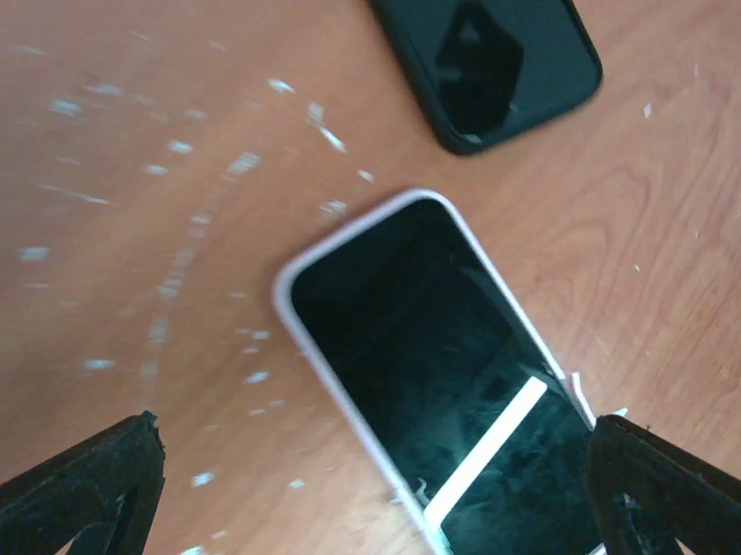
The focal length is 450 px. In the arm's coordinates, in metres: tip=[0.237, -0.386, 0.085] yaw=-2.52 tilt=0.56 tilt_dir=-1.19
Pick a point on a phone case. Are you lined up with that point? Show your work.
Phone case: pixel (562, 101)
Spot straight below the gripper: (345, 398)
Error right in the image ≈ 0.087 m
Error up in the image ≈ 0.115 m
Image right, in the arm's axes = (cos(yaw), sin(yaw)) = (cos(-2.52), sin(-2.52)) = (-0.813, -0.582)
Image up, in the arm's axes = (-sin(yaw), cos(yaw)) = (0.582, -0.813)
Move = error right × image right + error up × image up = 0.087 × (-0.813, -0.582) + 0.115 × (0.582, -0.813) = (-0.004, -0.144) m
New position = tip + move = (0.237, -0.386) + (-0.004, -0.144) = (0.233, -0.530) m
Length of the move = √((-0.004)² + (-0.144)²) = 0.144 m
Lined up (within 0.02 m)? 0.144 ≥ 0.02, so no
